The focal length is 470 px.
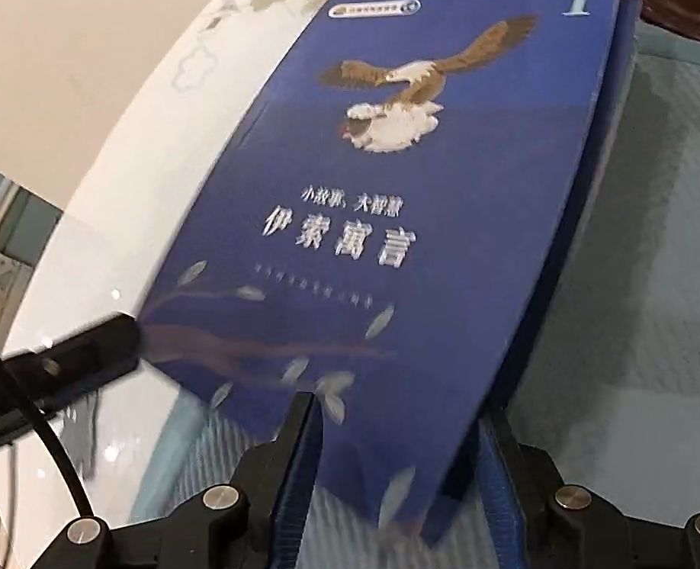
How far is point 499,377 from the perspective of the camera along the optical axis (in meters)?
0.116

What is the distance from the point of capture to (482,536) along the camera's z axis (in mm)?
145

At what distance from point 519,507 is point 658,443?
92mm

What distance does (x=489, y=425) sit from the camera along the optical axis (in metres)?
0.102

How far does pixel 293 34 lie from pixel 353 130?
0.841ft

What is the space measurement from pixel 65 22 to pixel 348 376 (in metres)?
1.394

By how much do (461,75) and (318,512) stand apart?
18.5cm

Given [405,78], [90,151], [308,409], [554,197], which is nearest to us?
[308,409]

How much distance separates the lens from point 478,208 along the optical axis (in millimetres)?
138

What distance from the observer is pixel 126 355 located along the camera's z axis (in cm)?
15.8

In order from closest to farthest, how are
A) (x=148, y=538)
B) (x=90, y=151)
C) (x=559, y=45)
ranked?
(x=148, y=538) → (x=559, y=45) → (x=90, y=151)

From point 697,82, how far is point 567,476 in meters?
0.182

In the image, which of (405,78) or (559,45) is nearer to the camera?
(559,45)

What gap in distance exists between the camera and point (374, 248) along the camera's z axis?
6.01 inches

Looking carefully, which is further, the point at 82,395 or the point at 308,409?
the point at 82,395

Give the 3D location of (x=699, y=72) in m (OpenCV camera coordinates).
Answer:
(0.161, -0.101, 0.159)

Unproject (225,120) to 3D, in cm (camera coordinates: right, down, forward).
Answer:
(-10.6, -13.6, 36.8)

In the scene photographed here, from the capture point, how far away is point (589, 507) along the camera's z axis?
6.6cm

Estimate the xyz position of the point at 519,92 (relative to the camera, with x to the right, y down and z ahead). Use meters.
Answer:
(0.058, -0.067, 0.147)

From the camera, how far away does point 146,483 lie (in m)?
0.243

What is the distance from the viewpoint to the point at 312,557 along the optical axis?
0.174 metres

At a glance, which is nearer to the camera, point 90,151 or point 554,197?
point 554,197

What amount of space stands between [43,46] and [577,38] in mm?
1380
